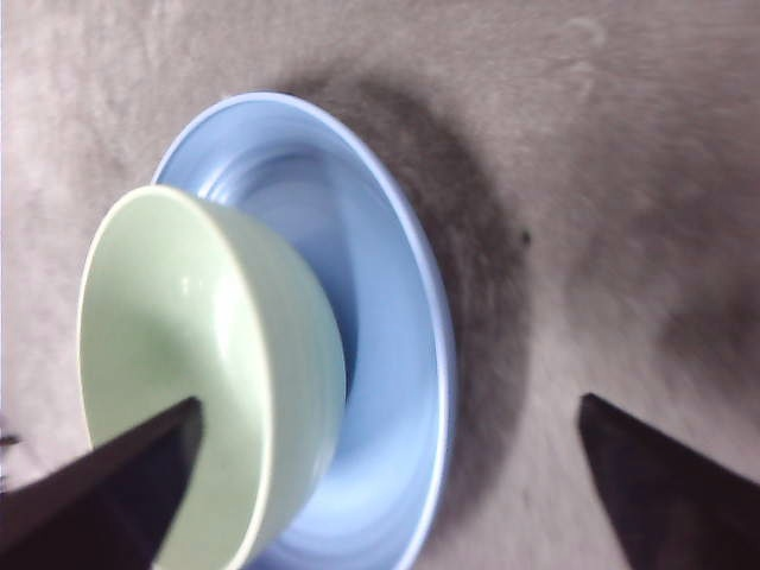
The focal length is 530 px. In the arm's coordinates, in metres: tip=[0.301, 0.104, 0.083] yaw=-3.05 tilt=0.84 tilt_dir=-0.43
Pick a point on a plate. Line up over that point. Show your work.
Plate: pixel (380, 309)
Where the gripper would land: (525, 381)
Offset right in the picture ≈ -0.056 m
Offset up in the picture ≈ 0.020 m
Picture right, in the arm's axes = (cos(yaw), sin(yaw)) = (cos(-3.05), sin(-3.05)) = (-0.996, -0.091)
Picture up, in the arm's axes = (-sin(yaw), cos(yaw)) = (0.091, -0.996)
Move = offset right × picture right + offset up × picture up = -0.056 × (-0.996, -0.091) + 0.020 × (0.091, -0.996) = (0.058, -0.015) m
Target = tip + move = (0.301, 0.104) + (0.058, -0.015) = (0.359, 0.089) m
Distance to move = √(0.058² + (-0.015)²) = 0.060 m
Lined up already (within 0.02 m)? 0.060 ≥ 0.02, so no
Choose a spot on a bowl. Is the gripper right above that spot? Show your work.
Bowl: pixel (179, 344)
Where the gripper would land: (525, 381)
Offset right in the picture ≈ -0.163 m
Offset up in the picture ≈ 0.000 m
Picture right, in the arm's axes = (cos(yaw), sin(yaw)) = (cos(-3.05), sin(-3.05)) = (-0.996, -0.091)
Picture up, in the arm's axes = (-sin(yaw), cos(yaw)) = (0.091, -0.996)
Move = offset right × picture right + offset up × picture up = -0.163 × (-0.996, -0.091) + 0.000 × (0.091, -0.996) = (0.162, 0.015) m
Target = tip + move = (0.301, 0.104) + (0.162, 0.015) = (0.463, 0.119) m
Distance to move = √(0.162² + 0.015²) = 0.163 m
Lined up (within 0.02 m)? 0.163 ≥ 0.02, so no
